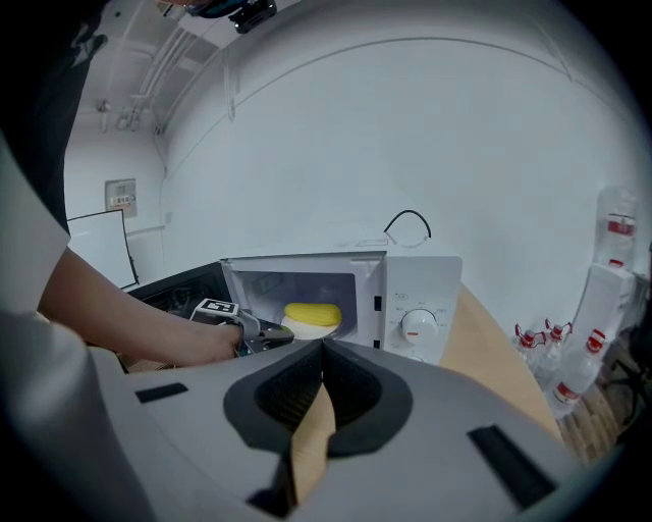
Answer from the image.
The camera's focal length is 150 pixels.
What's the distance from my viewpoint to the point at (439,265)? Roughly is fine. 0.12 m
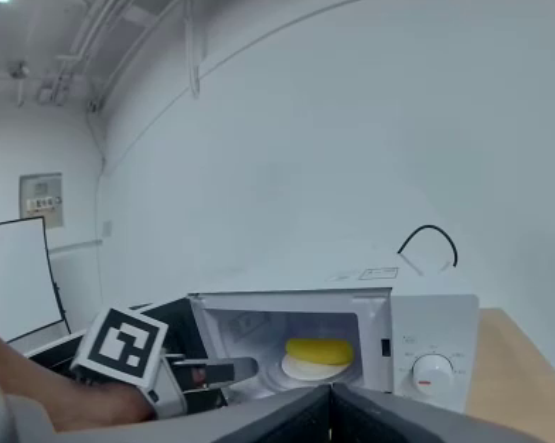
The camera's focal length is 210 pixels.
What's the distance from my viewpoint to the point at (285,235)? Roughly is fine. 0.86 m
